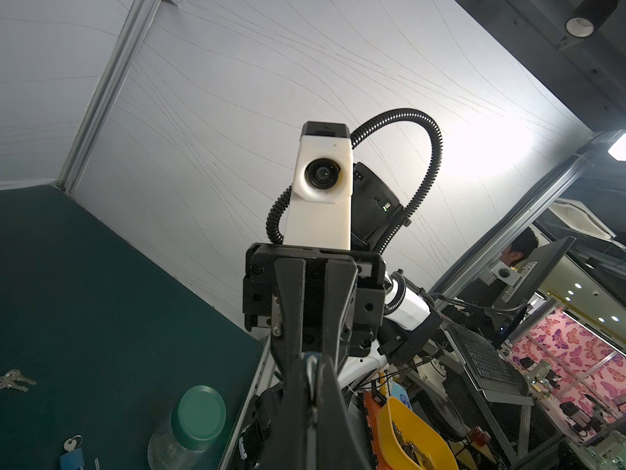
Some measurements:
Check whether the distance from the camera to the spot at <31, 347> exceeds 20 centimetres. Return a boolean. True
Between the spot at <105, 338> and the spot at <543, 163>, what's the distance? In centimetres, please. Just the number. 102.5
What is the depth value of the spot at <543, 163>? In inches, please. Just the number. 25.1
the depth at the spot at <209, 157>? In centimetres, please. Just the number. 70.3
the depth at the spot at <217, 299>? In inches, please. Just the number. 31.9
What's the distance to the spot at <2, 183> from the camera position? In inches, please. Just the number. 23.4
